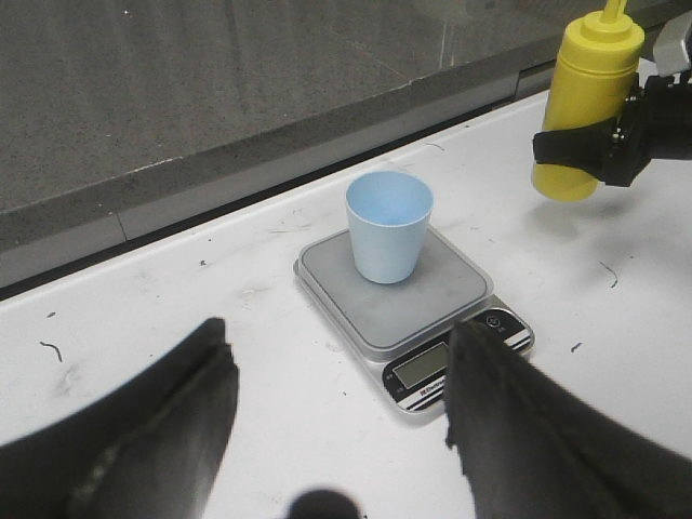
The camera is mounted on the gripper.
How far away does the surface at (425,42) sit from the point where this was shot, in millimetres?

About 739 millimetres from the camera.

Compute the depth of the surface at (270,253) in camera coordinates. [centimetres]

I'd say 57.0 centimetres.

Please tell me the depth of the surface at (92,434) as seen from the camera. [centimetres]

It's about 6.9 centimetres away.

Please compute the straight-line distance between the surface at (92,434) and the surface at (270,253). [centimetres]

That's roughly 50.3 centimetres.

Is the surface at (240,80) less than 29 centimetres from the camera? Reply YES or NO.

NO

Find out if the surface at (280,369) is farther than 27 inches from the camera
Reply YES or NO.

NO

